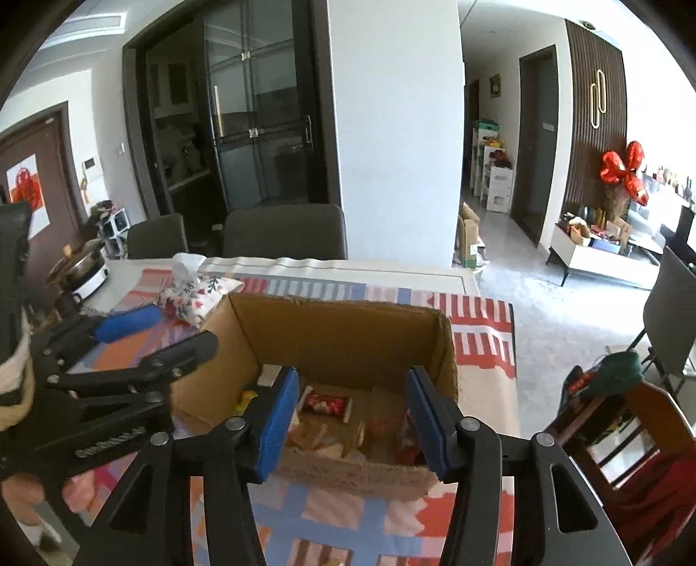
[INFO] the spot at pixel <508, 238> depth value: 2.38 m
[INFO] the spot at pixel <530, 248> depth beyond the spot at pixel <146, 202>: 0.71 m
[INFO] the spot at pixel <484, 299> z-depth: 0.47 m
